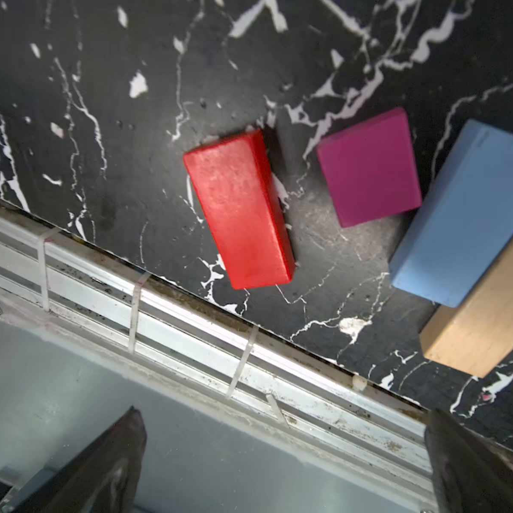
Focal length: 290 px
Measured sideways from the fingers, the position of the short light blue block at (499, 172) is 7 cm to the right.
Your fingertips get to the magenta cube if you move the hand 3 cm to the right, 7 cm up and 4 cm forward.
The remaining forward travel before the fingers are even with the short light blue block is 3 cm.
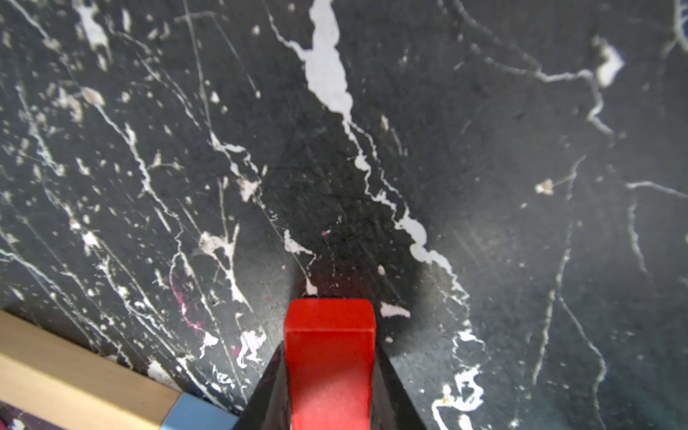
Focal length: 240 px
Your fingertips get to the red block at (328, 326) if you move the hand 0 cm to the left, 3 cm up and 1 cm back.
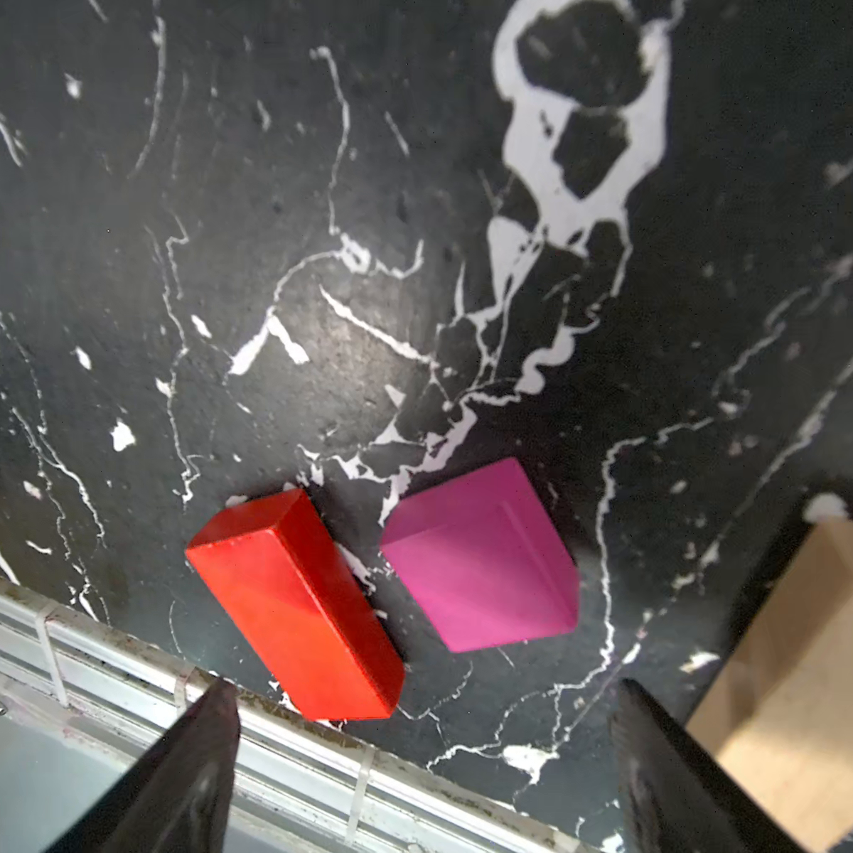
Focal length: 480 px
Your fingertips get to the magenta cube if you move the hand 1 cm to the right, 3 cm up and 1 cm forward.
